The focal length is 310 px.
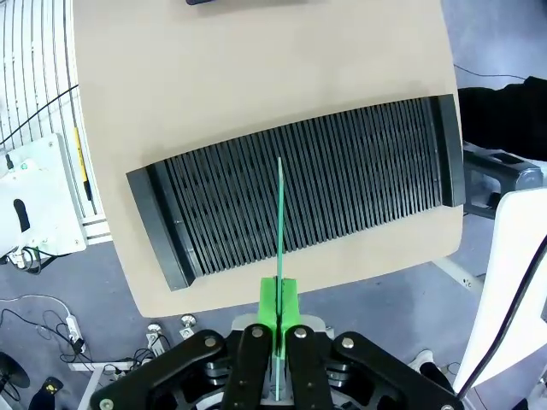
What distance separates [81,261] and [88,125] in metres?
1.27

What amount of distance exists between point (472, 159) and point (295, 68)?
1.35 m

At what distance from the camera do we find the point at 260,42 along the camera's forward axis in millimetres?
384

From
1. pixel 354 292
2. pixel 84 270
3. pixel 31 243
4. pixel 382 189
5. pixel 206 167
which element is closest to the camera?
pixel 206 167

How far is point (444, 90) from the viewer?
43.0 centimetres

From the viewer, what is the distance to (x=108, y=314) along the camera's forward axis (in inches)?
56.97

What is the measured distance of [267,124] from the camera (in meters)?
0.42

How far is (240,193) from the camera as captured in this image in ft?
1.38

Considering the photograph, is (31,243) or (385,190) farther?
(31,243)

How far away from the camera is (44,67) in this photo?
0.45m

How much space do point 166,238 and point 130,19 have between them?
1.075 ft

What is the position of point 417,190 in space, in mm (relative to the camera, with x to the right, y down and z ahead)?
(230, -35, 451)

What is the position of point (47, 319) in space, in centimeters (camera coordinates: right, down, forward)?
(-138.1, 65.9, 141.9)

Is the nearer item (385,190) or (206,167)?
(206,167)

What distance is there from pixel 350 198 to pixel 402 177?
0.296 feet

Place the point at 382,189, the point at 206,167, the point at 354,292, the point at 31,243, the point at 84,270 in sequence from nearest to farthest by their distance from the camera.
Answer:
1. the point at 206,167
2. the point at 382,189
3. the point at 31,243
4. the point at 84,270
5. the point at 354,292

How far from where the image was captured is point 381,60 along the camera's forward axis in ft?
1.34

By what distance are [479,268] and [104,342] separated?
2.38 meters

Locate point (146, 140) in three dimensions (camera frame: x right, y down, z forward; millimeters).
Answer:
(-182, -103, 404)

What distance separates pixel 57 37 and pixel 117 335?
1559 mm

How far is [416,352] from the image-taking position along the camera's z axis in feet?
5.95

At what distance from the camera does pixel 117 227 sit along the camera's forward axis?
43.3 cm

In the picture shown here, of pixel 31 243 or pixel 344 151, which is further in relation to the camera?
pixel 31 243
